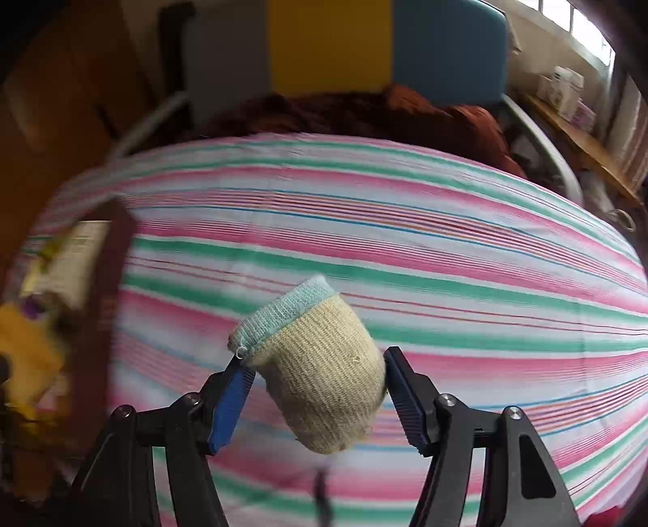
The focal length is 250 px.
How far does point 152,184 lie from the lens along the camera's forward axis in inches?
11.77

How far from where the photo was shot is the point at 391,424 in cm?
14.3

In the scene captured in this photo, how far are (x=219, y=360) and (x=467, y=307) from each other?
0.20 meters

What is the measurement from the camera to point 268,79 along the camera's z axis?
0.60m

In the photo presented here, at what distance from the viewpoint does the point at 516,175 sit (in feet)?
0.87

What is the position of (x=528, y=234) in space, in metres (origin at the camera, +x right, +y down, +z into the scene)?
(0.240, -0.056, 0.206)

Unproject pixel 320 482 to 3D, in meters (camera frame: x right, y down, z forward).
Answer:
(0.002, 0.132, 0.126)

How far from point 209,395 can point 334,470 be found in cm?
10.9

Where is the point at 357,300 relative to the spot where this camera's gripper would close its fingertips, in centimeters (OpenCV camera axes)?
(2.9, -2.3, 5.9)

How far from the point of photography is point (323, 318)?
101 millimetres

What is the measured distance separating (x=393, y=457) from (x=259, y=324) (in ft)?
0.42

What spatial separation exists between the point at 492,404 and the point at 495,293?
97mm

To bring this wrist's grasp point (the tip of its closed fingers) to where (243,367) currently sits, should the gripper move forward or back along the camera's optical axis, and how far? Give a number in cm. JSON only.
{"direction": "back", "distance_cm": 3.2}

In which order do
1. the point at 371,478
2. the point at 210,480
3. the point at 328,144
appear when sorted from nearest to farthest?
the point at 210,480 → the point at 371,478 → the point at 328,144

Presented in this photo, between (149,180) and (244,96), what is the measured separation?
613mm

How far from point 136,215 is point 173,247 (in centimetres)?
12.1

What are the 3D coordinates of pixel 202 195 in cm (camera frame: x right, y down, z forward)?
(-13.8, -10.4, 26.1)

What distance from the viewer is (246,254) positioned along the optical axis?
21.4 centimetres

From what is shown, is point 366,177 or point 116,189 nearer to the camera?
point 366,177

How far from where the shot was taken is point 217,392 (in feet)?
0.26

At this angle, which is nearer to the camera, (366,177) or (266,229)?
(266,229)

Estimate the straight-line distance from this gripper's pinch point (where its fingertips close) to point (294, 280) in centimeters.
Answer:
8.2

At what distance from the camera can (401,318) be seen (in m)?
0.18

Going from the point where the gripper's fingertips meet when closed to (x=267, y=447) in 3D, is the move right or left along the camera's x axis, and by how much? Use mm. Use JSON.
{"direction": "left", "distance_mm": 36}

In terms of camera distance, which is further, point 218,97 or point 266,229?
point 218,97

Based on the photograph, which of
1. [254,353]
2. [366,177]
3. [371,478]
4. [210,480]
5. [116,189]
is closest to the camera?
[210,480]

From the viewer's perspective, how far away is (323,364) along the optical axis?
0.303 ft
